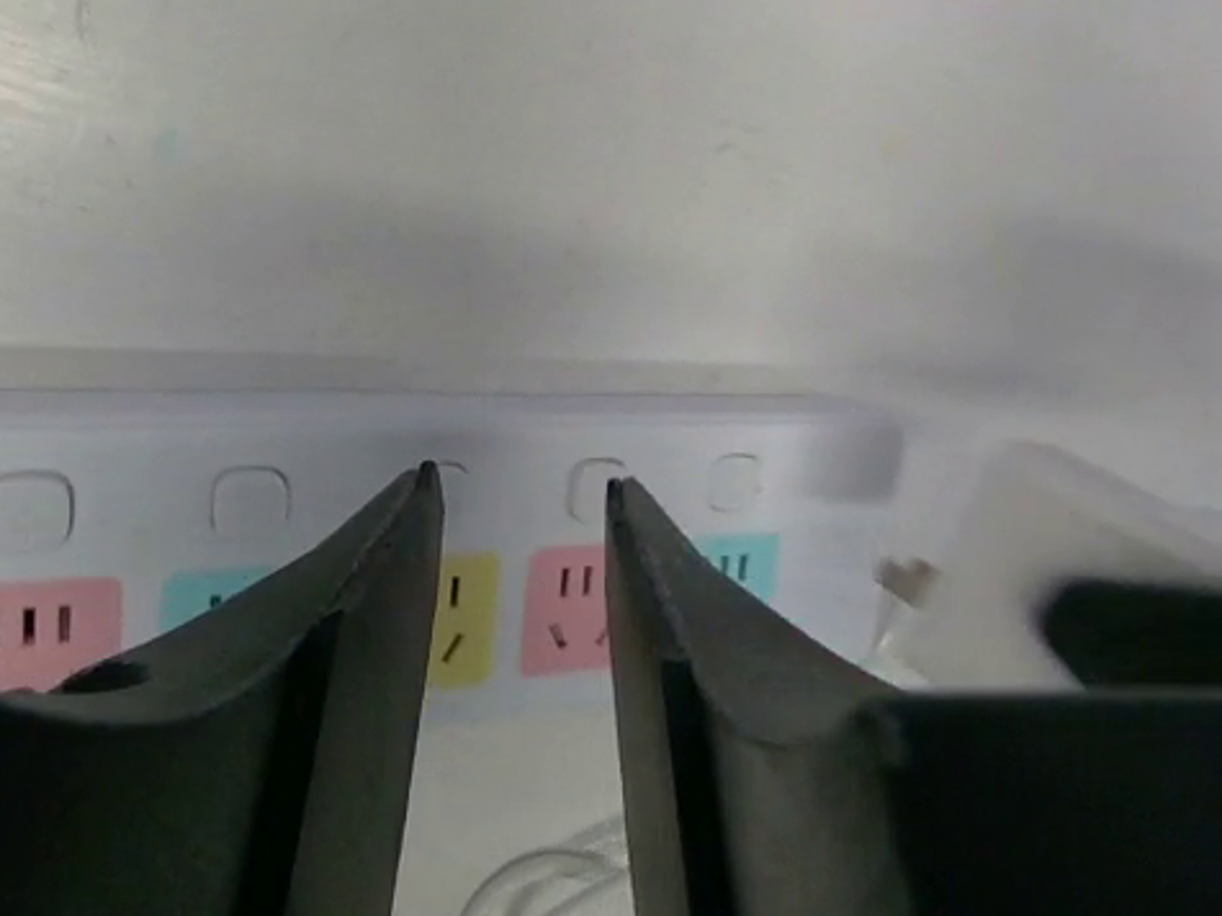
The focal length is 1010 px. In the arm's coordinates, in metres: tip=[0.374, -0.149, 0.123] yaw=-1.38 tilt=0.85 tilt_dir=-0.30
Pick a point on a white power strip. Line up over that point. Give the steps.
White power strip: pixel (1, 536)
Spot straight below the gripper: (353, 401)
Gap right in the image ≈ -0.071 m
Gap up in the image ≈ -0.021 m
Image right, in the arm's axes = (cos(yaw), sin(yaw)) = (cos(-1.38), sin(-1.38)) = (0.190, -0.982)
Image up, in the arm's axes = (-sin(yaw), cos(yaw)) = (0.982, 0.190)
Move = gap right * image right + gap up * image up = -0.071 * (0.190, -0.982) + (-0.021) * (0.982, 0.190) = (-0.034, 0.066) m
Goal = tip + move = (0.374, -0.149) + (-0.034, 0.066) = (0.340, -0.083) m
Length of the move = sqrt((-0.034)^2 + 0.066^2) = 0.074 m
Lined up to begin with (within 0.02 m)? 0.074 >= 0.02, so no
